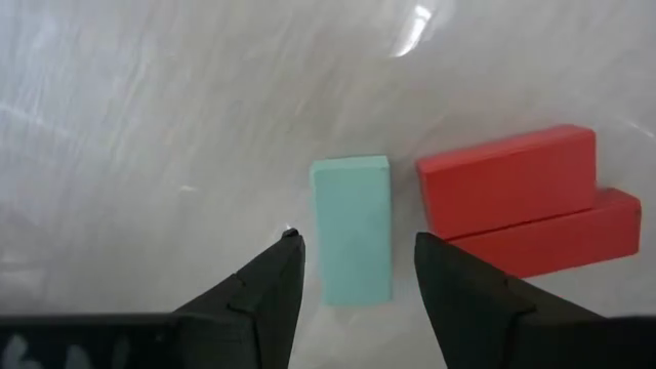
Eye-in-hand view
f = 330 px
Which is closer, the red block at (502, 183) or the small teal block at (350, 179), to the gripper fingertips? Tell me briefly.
The small teal block sits closer.
